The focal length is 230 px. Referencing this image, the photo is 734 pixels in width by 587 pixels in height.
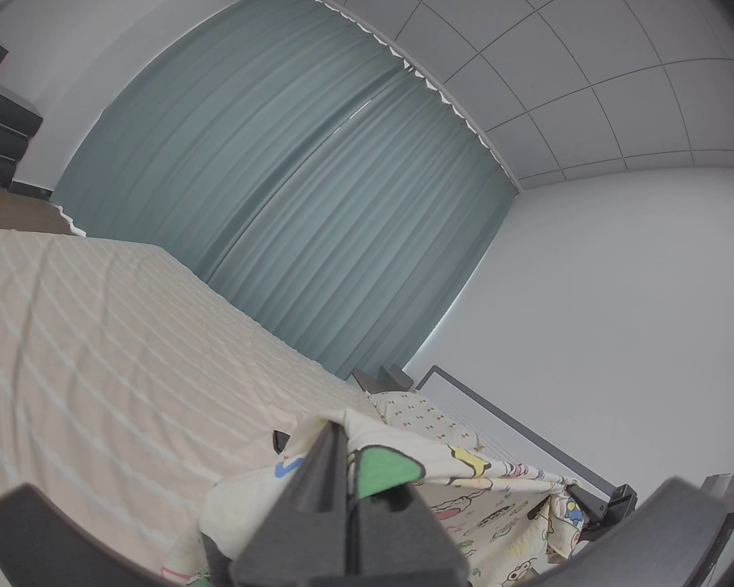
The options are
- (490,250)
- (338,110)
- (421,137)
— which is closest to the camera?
(338,110)

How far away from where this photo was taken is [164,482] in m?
0.214

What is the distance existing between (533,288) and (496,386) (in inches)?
29.05

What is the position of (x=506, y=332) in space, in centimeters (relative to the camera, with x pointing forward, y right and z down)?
(142.3, 92.9, 25.3)

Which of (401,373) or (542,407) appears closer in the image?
(542,407)

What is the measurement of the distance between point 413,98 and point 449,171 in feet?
2.400

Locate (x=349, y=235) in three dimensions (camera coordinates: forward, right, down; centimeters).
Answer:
(167.1, -12.5, -42.2)

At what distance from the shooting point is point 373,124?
161.2 centimetres

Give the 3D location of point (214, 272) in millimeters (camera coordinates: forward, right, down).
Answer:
(1380, -1023, -144)

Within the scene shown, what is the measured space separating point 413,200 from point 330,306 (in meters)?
1.075

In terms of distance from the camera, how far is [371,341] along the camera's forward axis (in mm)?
1853

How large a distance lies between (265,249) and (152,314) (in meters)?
1.000

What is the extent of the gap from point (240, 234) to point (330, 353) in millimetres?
1085

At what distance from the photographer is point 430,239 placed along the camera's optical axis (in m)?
1.910

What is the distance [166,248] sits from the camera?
123.6 centimetres

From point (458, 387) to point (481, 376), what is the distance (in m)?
0.167

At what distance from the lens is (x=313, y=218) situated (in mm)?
1567

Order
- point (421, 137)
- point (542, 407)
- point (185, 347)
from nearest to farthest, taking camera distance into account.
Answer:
point (185, 347) → point (542, 407) → point (421, 137)

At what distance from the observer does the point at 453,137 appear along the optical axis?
1874 mm

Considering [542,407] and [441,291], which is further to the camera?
[441,291]

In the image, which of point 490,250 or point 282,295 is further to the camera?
point 490,250

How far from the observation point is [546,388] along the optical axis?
3.206 feet

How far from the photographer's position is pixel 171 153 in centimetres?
114.5
